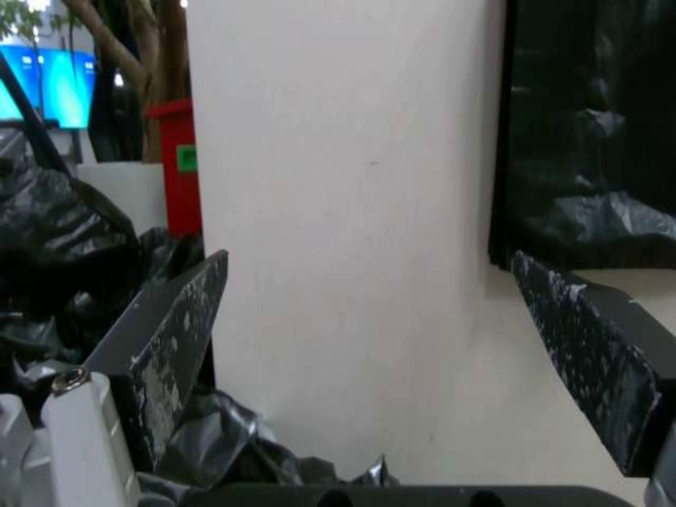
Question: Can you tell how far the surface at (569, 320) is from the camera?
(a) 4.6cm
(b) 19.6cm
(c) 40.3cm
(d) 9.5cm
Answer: d

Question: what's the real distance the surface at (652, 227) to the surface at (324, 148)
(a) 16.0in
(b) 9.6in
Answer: a

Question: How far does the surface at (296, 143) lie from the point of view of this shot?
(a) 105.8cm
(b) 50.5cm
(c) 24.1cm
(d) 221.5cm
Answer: b

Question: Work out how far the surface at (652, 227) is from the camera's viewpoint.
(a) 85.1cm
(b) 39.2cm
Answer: b

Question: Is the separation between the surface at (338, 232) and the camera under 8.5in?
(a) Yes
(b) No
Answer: b

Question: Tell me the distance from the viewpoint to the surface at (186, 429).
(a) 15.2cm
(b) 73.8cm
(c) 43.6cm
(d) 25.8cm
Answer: c

